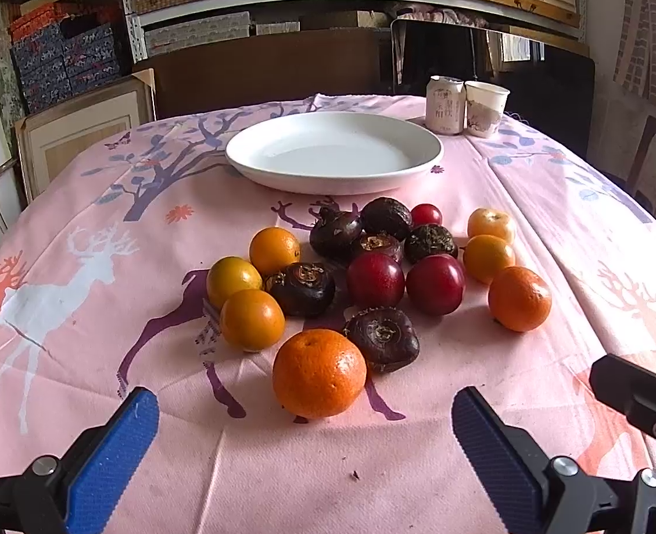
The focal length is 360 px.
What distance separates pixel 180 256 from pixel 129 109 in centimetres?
112.0

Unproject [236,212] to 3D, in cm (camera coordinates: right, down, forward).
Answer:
(-9.0, -5.5, 34.3)

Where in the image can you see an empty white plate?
(333, 174)

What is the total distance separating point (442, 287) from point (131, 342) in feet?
0.692

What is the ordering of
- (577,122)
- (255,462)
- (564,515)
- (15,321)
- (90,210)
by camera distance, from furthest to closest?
1. (577,122)
2. (90,210)
3. (15,321)
4. (255,462)
5. (564,515)

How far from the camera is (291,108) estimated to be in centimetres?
62.2

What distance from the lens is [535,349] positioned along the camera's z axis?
0.659 ft

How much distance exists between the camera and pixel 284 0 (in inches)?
40.37

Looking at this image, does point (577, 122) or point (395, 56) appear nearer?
point (395, 56)

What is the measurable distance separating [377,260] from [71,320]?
24.0cm

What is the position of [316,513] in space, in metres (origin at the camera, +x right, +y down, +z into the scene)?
(-0.004, 0.110, 0.133)

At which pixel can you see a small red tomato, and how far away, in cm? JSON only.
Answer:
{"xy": [426, 214], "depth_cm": 29.3}

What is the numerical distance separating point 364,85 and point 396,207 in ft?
3.664

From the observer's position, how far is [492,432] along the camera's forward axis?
0.081 metres

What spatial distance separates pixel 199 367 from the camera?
0.664 feet

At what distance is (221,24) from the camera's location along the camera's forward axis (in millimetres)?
1051

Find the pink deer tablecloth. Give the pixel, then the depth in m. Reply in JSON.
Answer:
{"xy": [285, 519], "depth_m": 0.131}

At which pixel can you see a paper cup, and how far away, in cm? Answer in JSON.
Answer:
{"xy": [484, 107], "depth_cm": 48.5}

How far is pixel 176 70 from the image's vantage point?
107.5 cm

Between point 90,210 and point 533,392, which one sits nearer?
point 533,392

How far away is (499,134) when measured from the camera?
20.66 inches
